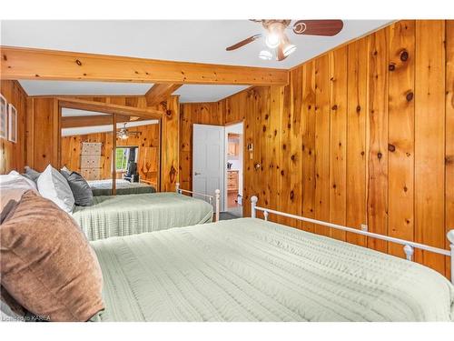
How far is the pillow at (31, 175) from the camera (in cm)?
248.4
